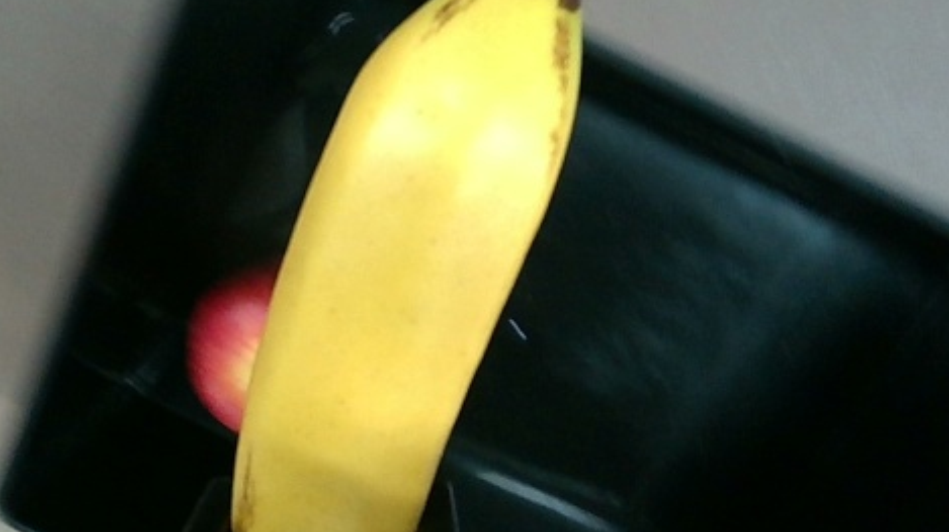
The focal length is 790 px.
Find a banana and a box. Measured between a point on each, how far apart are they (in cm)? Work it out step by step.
Banana: at (399, 348), depth ≈ 11.9 cm
Box: at (733, 348), depth ≈ 33.9 cm
Gap across the image ≈ 15.3 cm
Depth gap = 33.9 − 11.9 = 22.0 cm
Distance = √(gap across the image² + depth gap²) = √(15.3² + 22.0²) = 26.8 cm
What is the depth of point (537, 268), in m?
0.340
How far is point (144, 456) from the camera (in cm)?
34.7
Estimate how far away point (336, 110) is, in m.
0.333
